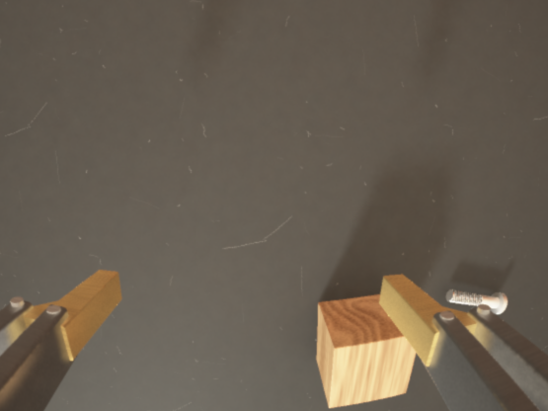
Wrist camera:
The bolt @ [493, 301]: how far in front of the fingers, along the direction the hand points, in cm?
In the gripper's forward direction, the gap from the tips to the bolt @ [493, 301] measures 4.1 centimetres.
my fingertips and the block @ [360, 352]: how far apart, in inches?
The distance from the fingertips to the block @ [360, 352] is 2.6 inches.
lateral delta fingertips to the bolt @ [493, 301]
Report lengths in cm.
The left/right displacement of the bolt @ [493, 301] relative to the tool tip is 16.1 centimetres right.
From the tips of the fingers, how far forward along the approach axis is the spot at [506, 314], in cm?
Counting only the direction the gripper points, the spot at [506, 314] is ahead of the jaw tips by 5.3 centimetres.
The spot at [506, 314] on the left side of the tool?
Nope
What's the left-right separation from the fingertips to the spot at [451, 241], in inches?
With respect to the gripper tips, the lateral displacement of the spot at [451, 241] is 4.8 inches right.
